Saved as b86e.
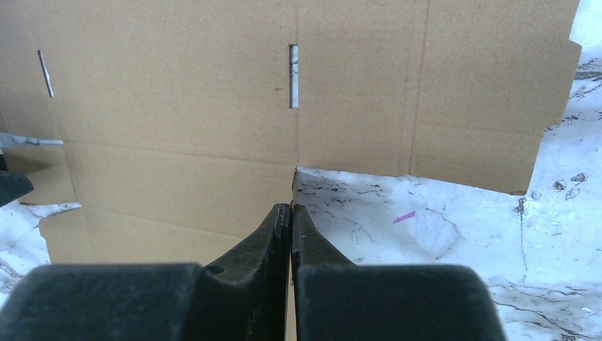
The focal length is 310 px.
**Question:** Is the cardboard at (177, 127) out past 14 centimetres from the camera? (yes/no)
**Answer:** Yes

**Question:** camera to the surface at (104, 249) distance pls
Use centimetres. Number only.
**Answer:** 24.0

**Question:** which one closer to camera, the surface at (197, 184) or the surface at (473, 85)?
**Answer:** surface at (473, 85)

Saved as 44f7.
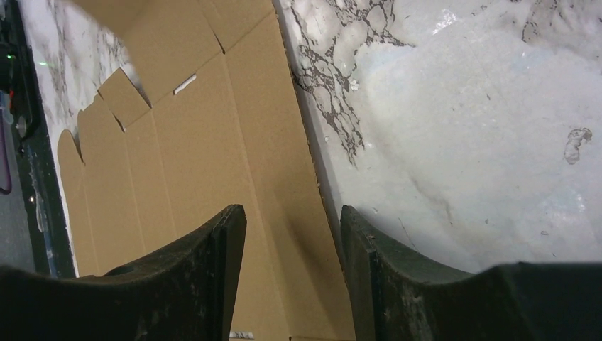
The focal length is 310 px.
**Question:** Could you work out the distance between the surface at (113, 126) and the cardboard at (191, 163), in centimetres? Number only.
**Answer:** 12.0

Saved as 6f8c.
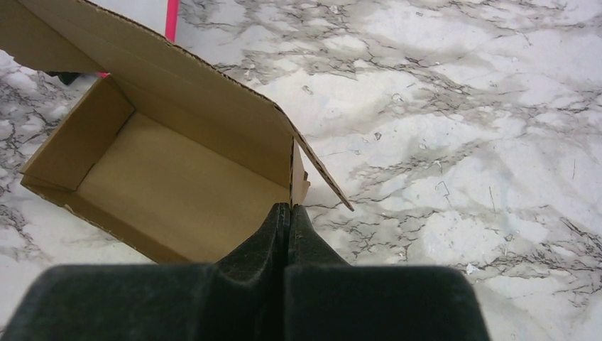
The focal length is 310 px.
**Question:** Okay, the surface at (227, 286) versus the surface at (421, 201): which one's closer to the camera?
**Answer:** surface at (227, 286)

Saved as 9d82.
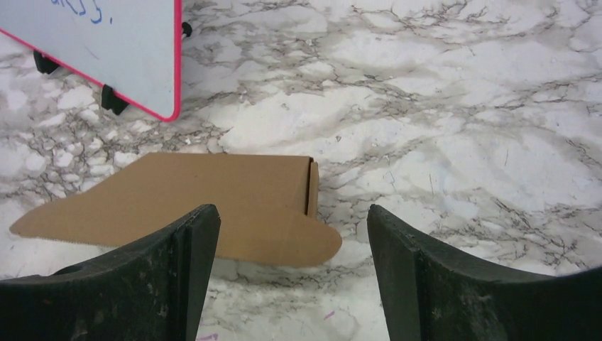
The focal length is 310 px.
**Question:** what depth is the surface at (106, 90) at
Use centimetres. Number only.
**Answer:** 38.2

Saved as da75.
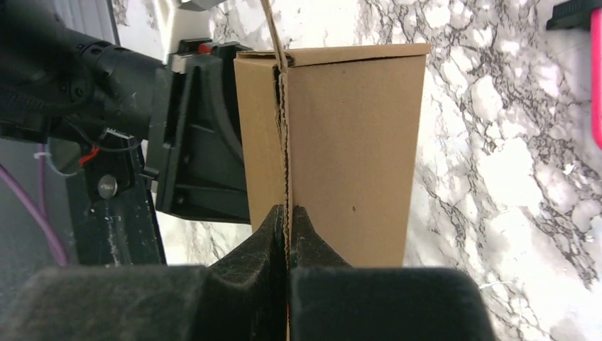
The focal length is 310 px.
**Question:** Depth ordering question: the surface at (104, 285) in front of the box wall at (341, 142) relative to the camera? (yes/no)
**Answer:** Yes

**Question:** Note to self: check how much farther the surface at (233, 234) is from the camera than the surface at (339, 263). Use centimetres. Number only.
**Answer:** 25.0

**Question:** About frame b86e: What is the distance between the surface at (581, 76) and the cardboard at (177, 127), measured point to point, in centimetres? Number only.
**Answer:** 19.0

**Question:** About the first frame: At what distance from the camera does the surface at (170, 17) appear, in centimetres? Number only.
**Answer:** 16.1

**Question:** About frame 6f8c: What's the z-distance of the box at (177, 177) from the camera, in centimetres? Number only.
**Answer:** 26.4

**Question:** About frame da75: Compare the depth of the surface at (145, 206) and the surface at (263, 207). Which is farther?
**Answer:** surface at (145, 206)

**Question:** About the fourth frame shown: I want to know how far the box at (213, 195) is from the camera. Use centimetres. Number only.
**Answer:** 24.2

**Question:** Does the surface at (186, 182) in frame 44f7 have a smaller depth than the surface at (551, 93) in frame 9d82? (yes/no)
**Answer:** Yes

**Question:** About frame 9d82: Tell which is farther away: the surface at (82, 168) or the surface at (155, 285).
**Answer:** surface at (82, 168)

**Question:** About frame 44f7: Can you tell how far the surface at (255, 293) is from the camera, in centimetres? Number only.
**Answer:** 19.1

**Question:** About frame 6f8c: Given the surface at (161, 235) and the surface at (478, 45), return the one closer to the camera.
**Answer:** surface at (161, 235)

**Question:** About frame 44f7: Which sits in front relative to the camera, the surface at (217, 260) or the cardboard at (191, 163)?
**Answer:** surface at (217, 260)

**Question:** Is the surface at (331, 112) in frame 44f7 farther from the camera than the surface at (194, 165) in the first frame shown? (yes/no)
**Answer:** No

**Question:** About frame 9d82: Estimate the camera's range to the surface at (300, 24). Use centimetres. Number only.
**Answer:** 42.5

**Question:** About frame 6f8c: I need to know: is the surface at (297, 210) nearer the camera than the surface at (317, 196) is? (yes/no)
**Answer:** Yes

